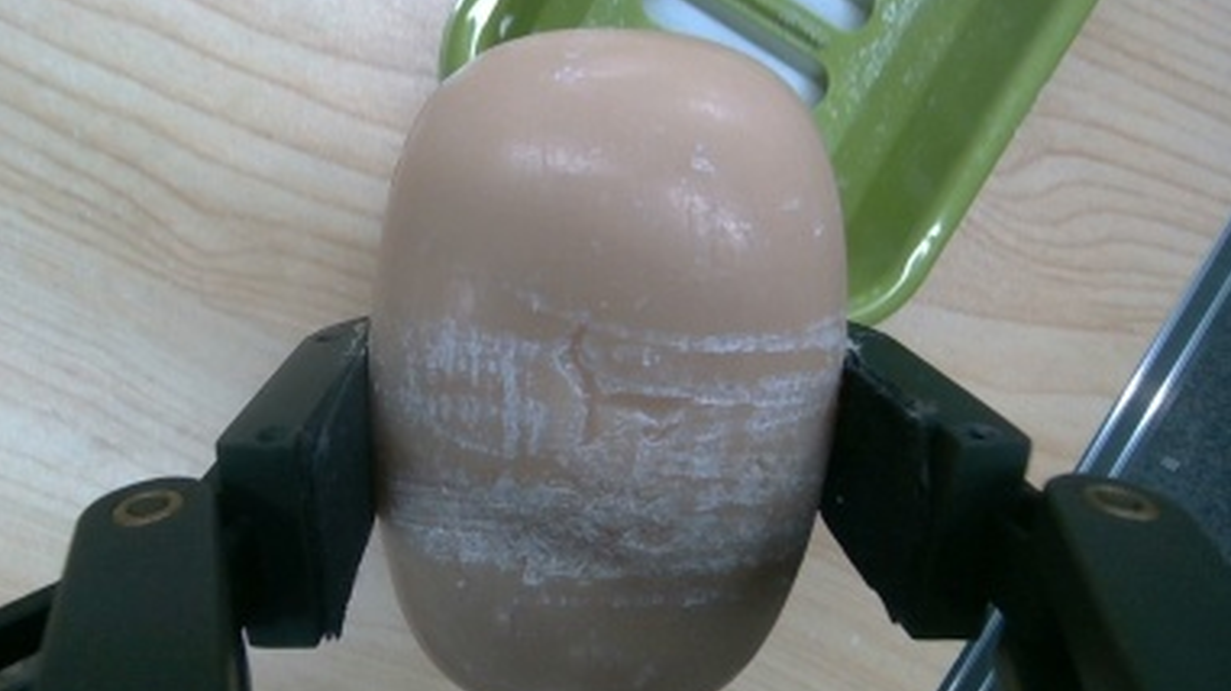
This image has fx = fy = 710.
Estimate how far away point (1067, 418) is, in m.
0.167
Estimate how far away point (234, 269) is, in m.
0.152
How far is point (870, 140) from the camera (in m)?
0.143
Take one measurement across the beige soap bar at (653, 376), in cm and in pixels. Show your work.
Actual span ≈ 5.2 cm
Endpoints: (373, 376), (838, 376)
Span in the image = 838 - 373 = 465 px
